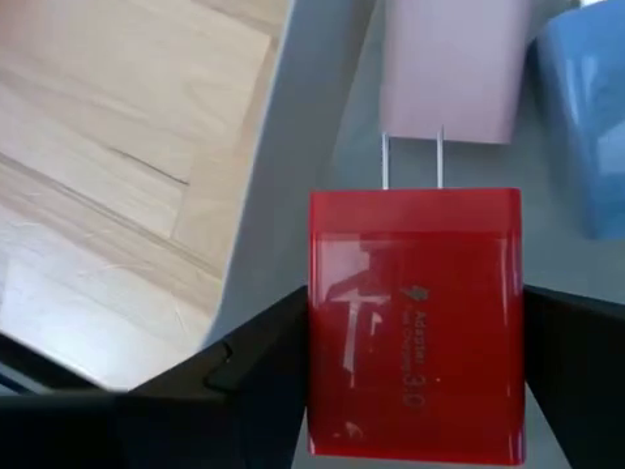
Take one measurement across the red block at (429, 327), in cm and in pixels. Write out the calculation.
True size ~ 4.4 cm
Opposite edges: (309, 327), (523, 327)
Size in the image = 523 - 309 = 214 px
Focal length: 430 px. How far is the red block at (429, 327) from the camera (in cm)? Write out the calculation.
Depth = focal length * true size / size in the image = 430 * 4.4 / 214 = 8.8 cm
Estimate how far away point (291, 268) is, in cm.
17.6
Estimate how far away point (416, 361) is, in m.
0.085
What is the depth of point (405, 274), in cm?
8.6
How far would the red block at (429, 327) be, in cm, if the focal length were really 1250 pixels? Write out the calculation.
Depth = focal length * true size / size in the image = 1250 * 4.4 / 214 = 25.7 cm
